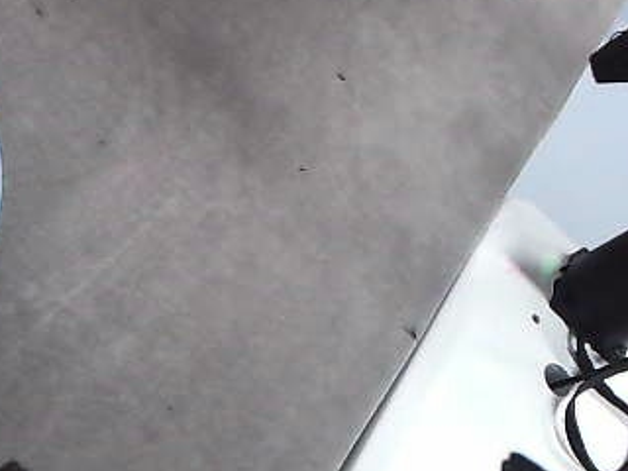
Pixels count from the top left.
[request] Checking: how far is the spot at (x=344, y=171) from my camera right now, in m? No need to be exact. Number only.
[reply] 0.50
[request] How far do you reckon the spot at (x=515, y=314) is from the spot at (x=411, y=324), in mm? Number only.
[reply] 83
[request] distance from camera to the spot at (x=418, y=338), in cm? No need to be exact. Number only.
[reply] 47
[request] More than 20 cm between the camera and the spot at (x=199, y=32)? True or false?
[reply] true
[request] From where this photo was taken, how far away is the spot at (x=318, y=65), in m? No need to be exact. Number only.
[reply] 0.52
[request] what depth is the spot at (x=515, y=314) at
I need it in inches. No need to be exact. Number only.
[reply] 21
